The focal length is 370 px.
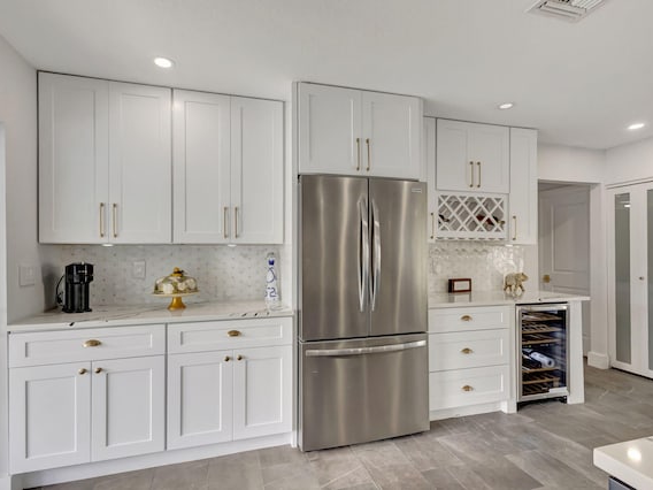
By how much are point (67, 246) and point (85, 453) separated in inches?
55.7

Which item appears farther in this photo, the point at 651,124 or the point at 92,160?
the point at 651,124

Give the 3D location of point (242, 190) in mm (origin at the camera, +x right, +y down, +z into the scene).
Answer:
(-629, -407, 2795)

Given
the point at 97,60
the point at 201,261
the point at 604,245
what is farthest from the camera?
the point at 604,245

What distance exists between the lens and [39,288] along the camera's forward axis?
8.14ft

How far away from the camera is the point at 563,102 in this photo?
2939 millimetres

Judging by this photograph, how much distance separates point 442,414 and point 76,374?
2.61 m

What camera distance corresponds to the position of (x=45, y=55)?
88.0 inches

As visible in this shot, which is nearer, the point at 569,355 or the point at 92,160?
the point at 92,160

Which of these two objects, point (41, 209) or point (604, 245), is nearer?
point (41, 209)

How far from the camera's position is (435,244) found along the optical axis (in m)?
3.71

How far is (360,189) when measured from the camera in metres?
2.61

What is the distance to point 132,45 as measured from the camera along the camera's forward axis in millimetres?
2114

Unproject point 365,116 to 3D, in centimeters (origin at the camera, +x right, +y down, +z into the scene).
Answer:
(28, -92, 268)

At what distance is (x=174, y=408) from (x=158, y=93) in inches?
83.4

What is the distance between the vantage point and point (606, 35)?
1994mm

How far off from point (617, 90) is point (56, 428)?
4302 millimetres

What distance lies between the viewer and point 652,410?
3.22 m

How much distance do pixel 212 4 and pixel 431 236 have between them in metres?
2.37

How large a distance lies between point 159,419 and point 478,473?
6.60ft

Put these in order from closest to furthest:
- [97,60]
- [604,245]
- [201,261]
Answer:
1. [97,60]
2. [201,261]
3. [604,245]

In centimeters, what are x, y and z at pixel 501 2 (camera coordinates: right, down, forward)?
(82, -113, 174)

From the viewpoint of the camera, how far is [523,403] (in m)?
3.33
